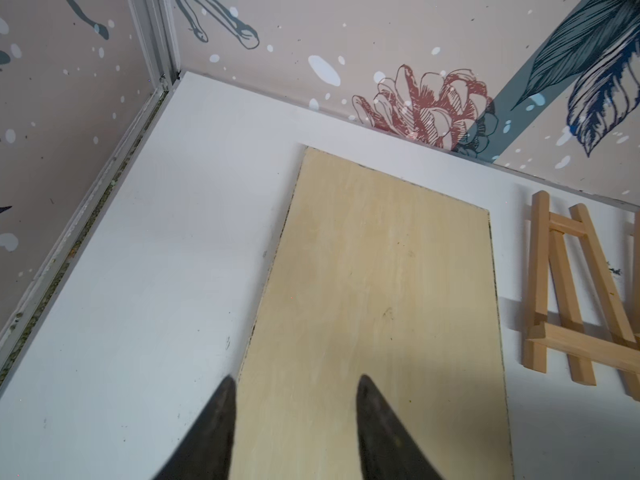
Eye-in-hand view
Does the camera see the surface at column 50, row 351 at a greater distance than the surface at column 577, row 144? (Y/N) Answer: N
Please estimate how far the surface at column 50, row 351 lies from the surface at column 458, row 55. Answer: The Euclidean distance from the surface at column 50, row 351 to the surface at column 458, row 55 measures 61.7 cm.
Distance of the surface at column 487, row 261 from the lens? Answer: From the lens, the surface at column 487, row 261 is about 40.6 cm away.
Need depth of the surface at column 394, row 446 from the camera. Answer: The surface at column 394, row 446 sits 6.8 cm from the camera.
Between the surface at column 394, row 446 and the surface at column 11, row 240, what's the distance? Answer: The segment joining the surface at column 394, row 446 and the surface at column 11, row 240 has a length of 40.3 cm.
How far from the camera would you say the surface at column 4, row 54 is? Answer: From the viewpoint of this photo, the surface at column 4, row 54 is 21.4 cm away.
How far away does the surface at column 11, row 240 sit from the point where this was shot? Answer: The distance between the camera and the surface at column 11, row 240 comes out to 25.9 cm.
